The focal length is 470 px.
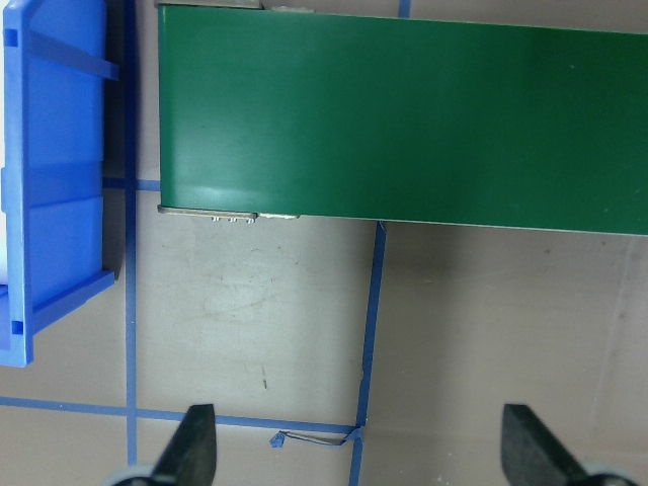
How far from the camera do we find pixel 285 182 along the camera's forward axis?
1.221 feet

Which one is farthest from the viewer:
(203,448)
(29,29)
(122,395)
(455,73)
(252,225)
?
(122,395)

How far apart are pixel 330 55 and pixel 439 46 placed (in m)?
0.082

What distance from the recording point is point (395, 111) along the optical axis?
0.361m

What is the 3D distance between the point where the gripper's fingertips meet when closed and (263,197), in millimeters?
243

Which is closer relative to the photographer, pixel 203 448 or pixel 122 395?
pixel 203 448

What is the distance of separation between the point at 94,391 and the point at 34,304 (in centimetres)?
18.0

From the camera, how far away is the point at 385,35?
1.147ft

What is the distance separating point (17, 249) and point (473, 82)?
34.6 centimetres

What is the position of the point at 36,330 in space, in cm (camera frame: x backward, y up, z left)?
(-34.1, -6.2, 21.1)

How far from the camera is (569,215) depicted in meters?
0.373

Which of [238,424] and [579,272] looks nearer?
[579,272]

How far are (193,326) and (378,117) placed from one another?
272 mm

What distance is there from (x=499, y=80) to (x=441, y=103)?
46mm

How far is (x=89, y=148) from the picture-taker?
0.405 meters

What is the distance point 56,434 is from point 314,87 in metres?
0.449

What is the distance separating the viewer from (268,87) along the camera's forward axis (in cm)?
35.8

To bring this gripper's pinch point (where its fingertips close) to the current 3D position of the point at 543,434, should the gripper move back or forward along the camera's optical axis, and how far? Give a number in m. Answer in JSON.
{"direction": "back", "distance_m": 0.036}

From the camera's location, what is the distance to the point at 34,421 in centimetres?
49.6

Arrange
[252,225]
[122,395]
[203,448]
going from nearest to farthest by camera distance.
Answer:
[203,448]
[252,225]
[122,395]

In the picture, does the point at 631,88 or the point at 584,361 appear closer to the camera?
the point at 631,88

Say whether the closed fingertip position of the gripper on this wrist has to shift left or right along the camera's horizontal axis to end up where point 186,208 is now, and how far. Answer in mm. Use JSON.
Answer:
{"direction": "left", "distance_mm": 125}

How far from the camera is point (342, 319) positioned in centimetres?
46.7

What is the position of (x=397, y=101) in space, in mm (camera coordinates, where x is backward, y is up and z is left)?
(-359, 110, -54)

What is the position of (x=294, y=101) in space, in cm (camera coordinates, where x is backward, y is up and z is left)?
(-36.0, 11.0, 2.5)

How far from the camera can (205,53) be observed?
35.3 centimetres

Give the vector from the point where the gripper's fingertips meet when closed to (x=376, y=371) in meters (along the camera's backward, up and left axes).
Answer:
(-0.318, -0.071, -0.038)
